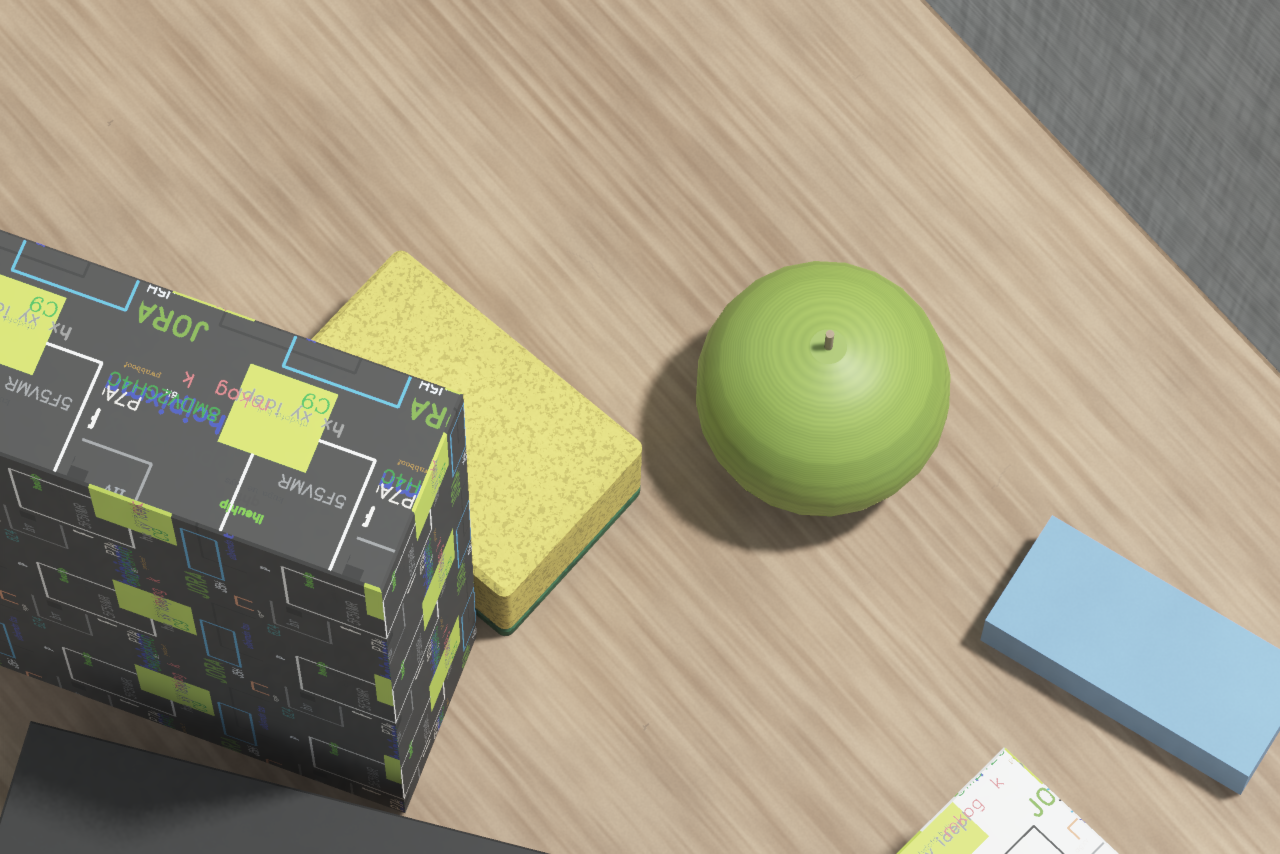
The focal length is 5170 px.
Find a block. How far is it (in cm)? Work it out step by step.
Pixel: (1141, 653)
Endpoints: (1108, 715), (1182, 592)
Size in the image = √((1182 - 1108)² + (715 - 592)²) = 144 px
Real size ≈ 4.2 cm
Depth = focal length · real size / size in the image = 5170 · 4.2 / 144 = 150.8 cm
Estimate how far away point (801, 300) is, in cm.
150.8
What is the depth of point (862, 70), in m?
1.61
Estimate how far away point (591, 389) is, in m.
1.57
